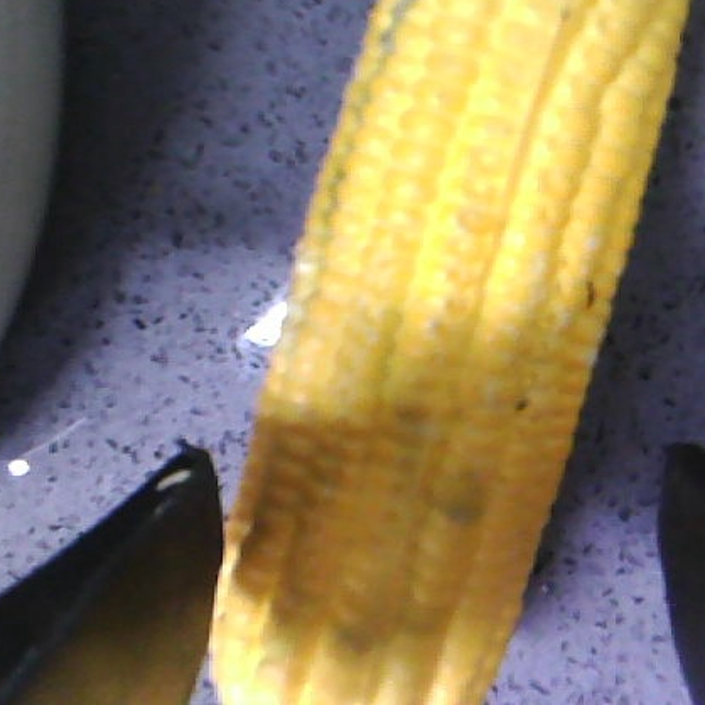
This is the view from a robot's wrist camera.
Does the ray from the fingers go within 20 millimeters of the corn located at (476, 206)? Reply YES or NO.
NO
